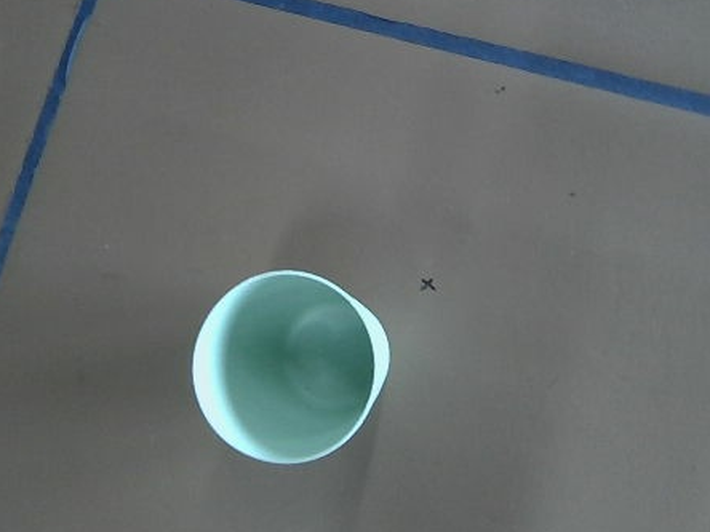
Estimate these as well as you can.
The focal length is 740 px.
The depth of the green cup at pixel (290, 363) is 381 mm.
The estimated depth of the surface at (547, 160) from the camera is 364 mm.
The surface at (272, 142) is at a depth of 397 mm.
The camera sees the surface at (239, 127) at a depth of 402 mm.
